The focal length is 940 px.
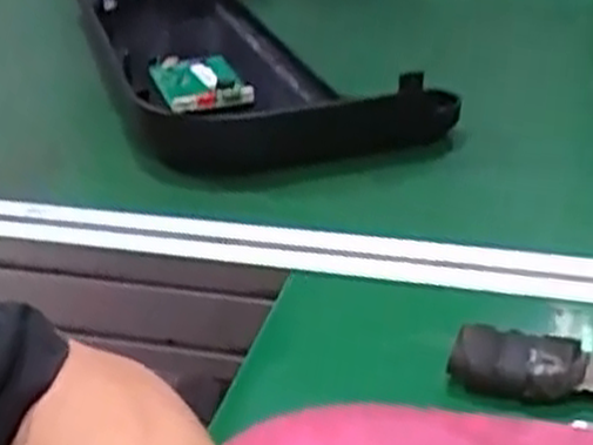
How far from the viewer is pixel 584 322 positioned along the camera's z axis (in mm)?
418

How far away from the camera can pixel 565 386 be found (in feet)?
1.249

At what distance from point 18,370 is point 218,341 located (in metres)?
0.219

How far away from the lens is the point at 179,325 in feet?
1.768

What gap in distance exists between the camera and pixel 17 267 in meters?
0.558

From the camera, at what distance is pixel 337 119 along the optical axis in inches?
23.57

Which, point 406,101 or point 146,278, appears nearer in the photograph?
point 146,278

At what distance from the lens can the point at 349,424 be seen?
14.52 inches

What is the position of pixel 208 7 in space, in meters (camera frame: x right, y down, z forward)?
(-0.090, -0.219, 0.953)

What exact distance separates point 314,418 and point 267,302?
0.432 ft

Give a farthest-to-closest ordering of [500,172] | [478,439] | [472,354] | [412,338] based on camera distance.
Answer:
[500,172], [412,338], [472,354], [478,439]

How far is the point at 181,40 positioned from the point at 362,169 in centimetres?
40.1

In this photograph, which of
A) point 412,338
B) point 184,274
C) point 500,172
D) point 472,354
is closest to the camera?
point 472,354

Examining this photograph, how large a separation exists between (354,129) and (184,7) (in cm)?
44.4

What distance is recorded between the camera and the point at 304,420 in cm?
37.1

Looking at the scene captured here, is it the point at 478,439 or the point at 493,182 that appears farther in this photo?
the point at 493,182

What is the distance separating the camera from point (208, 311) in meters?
0.522

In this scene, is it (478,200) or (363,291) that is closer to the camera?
(363,291)

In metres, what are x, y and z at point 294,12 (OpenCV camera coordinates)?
(-0.003, -0.223, 0.994)

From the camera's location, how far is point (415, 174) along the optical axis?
1.958 ft

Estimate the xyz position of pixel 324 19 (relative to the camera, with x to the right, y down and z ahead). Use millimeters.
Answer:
(29, -211, 971)

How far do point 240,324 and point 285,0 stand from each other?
0.584 m

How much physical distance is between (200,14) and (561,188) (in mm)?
462
